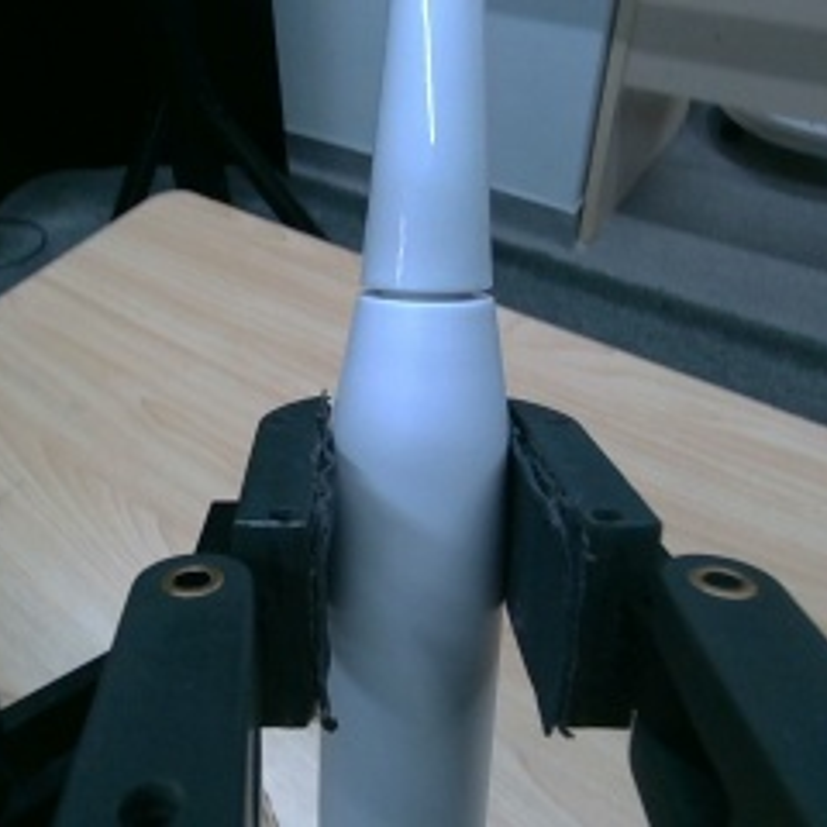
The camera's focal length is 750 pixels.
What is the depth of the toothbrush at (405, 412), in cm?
9.0
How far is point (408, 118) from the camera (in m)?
0.08
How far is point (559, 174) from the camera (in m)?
1.41
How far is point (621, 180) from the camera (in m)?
1.51
